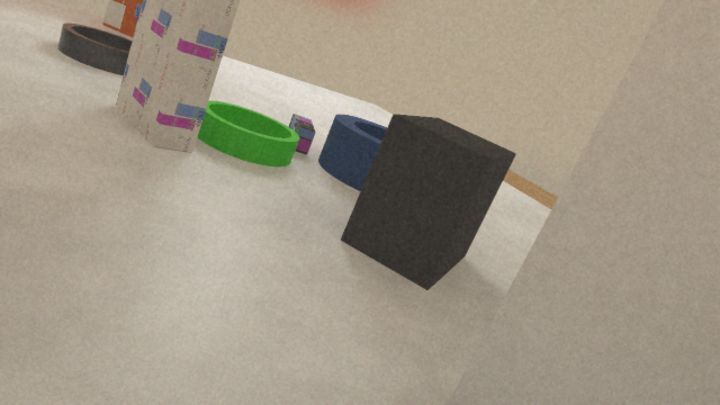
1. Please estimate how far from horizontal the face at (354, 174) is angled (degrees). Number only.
90
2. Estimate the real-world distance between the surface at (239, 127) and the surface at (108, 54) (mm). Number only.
197
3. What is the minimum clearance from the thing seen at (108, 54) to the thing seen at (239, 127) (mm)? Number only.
122
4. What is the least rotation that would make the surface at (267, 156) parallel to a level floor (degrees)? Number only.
90
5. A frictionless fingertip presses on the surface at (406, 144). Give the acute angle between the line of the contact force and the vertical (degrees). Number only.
90
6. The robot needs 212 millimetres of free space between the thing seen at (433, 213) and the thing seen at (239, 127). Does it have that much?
Nope.
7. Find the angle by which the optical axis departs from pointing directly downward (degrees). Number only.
74
